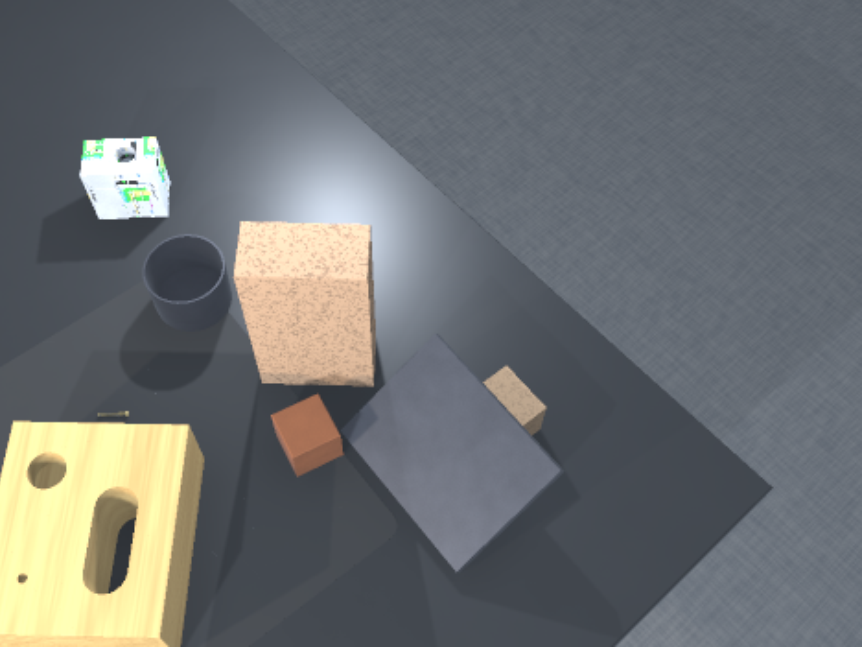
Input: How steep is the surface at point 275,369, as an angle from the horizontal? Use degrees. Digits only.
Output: 90
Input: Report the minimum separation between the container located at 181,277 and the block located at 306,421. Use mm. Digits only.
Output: 126
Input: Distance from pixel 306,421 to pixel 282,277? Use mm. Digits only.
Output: 148
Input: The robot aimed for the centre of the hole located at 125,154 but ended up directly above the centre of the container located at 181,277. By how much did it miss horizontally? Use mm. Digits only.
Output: 131
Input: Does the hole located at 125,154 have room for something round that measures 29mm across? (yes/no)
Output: no
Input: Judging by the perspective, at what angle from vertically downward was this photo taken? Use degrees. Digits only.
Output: 29
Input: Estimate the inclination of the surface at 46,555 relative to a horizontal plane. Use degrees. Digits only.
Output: 0
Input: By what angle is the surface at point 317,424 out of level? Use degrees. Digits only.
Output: 0
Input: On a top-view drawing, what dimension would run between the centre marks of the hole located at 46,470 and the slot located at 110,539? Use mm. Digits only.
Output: 79
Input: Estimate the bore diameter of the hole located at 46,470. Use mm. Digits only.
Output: 31
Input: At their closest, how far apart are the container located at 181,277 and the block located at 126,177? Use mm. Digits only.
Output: 64
